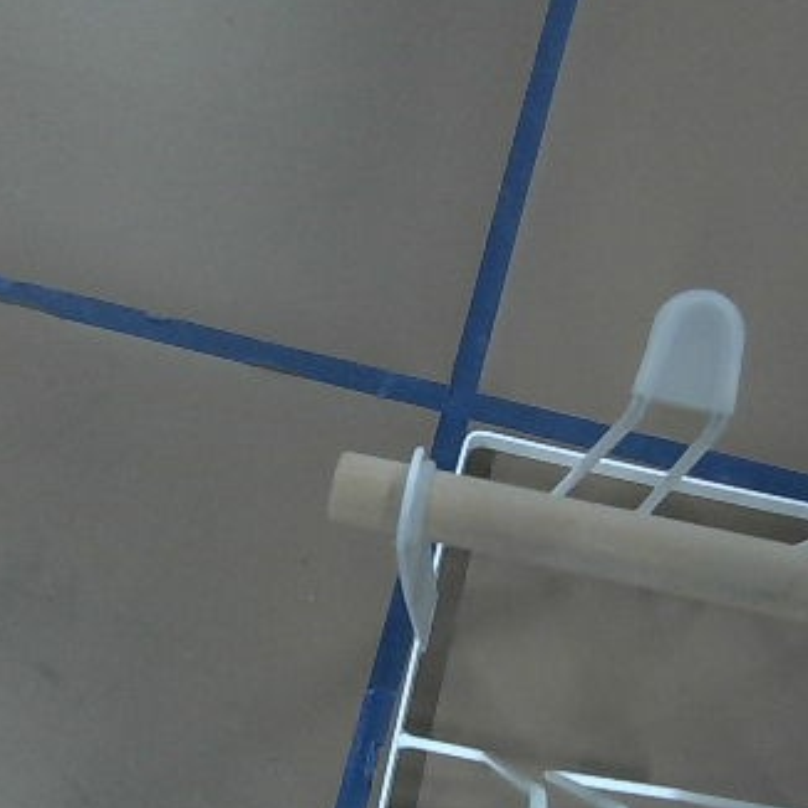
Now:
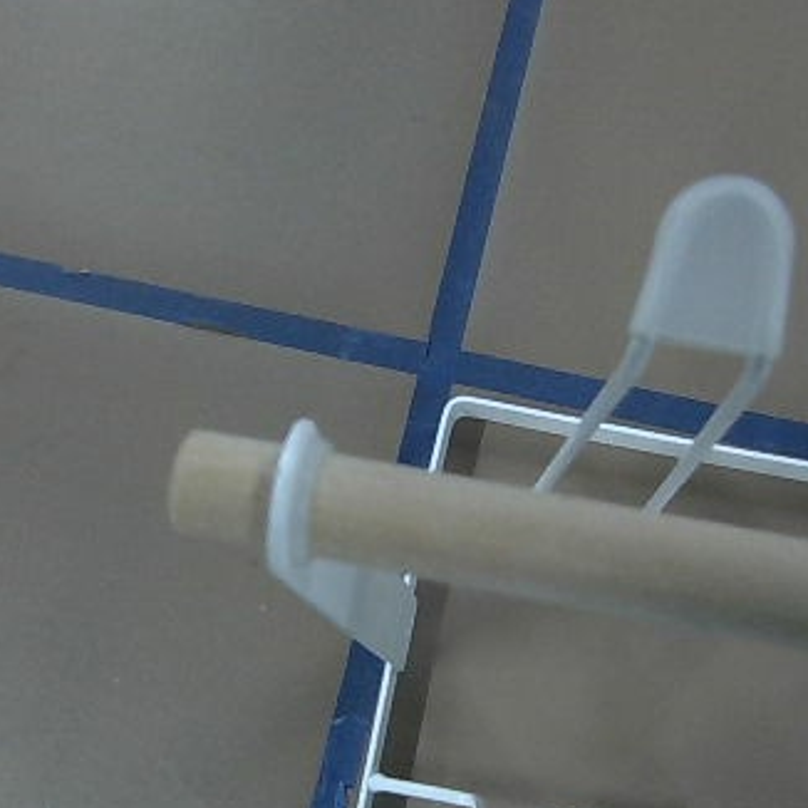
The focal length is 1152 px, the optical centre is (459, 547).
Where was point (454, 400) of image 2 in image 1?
[472, 433]
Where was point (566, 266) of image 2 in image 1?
[563, 327]
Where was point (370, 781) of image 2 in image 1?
[399, 740]
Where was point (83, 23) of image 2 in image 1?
[166, 111]
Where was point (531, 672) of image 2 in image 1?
[529, 655]
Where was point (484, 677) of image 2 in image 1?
[491, 658]
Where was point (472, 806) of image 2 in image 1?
[482, 761]
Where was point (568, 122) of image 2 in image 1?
[567, 210]
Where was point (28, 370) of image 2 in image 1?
[117, 397]
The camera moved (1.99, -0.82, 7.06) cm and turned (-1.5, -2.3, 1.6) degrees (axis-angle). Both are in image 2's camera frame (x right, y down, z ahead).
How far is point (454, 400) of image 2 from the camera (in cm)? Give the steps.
In image 1: (472, 433)
Lens distortion: small
With the camera's turn undone = (472, 433) rotated by (1.5, 2.3, -1.6) degrees = (515, 401)
Shift in x = 515 - 454 = 61 px
Pixels from centre = 515 - 459 = 56 px
Depth = (focal length * move right - pixels from centre * move ahead) / shift = (1152 * 1.99 - 56 * 7.06) / 61 = (2292.48 - 395.36) / 61 = 1897.12 / 61 = 31.1 cm
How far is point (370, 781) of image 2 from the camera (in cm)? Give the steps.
In image 1: (399, 740)
Lens distortion: small
With the camera's turn undone = (399, 740) rotated by (1.5, 2.3, -1.6) degrees = (450, 710)
Shift in x = 450 - 370 = 80 px
Pixels from centre = 450 - 459 = -9 px
Depth = (focal length * move right - pixels from centre * move ahead) / shift = (1152 * 1.99 - (-9) * 7.06) / 80 = (2292.48 - (-63.54)) / 80 = 2356.02 / 80 = 29.5 cm
